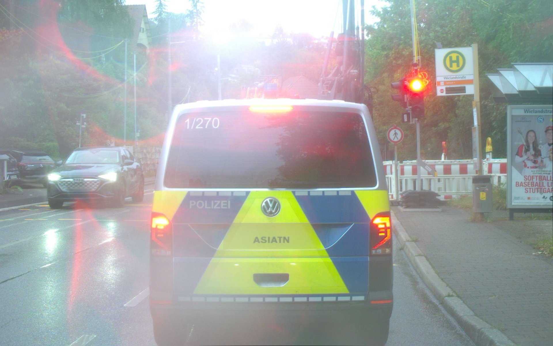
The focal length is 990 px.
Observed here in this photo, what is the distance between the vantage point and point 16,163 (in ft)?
106

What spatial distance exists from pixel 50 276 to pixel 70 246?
3453 millimetres

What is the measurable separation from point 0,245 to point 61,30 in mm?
34301

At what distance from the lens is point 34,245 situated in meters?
16.1

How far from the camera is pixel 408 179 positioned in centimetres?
2415

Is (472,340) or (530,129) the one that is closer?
(472,340)

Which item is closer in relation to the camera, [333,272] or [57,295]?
[333,272]

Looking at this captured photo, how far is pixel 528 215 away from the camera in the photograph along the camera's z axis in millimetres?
20860

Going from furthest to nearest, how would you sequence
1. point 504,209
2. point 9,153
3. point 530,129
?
point 9,153
point 504,209
point 530,129

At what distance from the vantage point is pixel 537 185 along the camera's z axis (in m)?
19.0

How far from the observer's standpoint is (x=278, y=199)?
6.98m

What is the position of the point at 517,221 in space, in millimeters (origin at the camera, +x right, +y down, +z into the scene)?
(4677, 988, 19000)

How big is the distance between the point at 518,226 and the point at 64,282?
29.7ft

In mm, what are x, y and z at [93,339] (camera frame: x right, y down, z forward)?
(-1517, 1413, 8278)

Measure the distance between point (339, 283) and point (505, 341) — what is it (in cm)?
146

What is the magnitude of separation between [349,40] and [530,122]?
39.3 m

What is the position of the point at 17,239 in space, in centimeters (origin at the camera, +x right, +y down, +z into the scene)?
(-441, 119, 1694)

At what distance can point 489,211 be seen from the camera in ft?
61.7

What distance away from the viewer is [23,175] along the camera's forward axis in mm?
34755

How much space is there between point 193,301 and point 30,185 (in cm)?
2675

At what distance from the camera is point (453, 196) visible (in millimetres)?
23970

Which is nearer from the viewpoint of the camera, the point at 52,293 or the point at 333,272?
the point at 333,272

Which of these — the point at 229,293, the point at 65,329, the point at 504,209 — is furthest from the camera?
the point at 504,209
